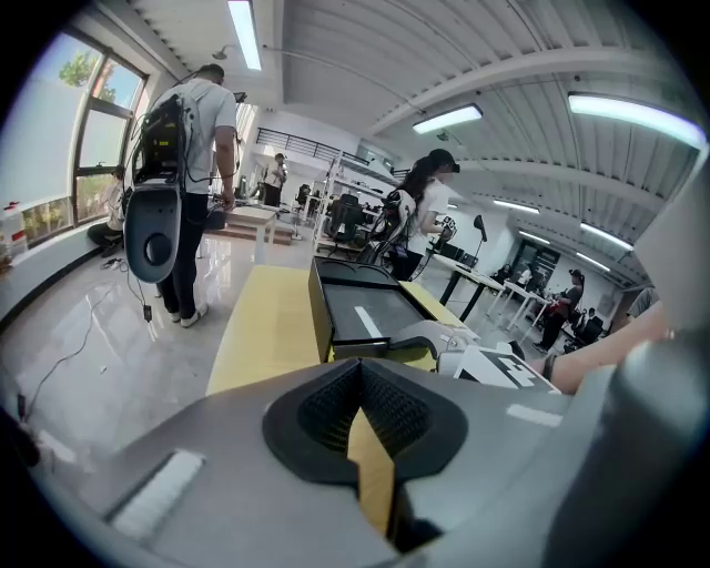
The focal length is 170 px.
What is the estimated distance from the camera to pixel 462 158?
13758mm

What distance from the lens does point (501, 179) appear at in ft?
44.43

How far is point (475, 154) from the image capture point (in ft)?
39.99
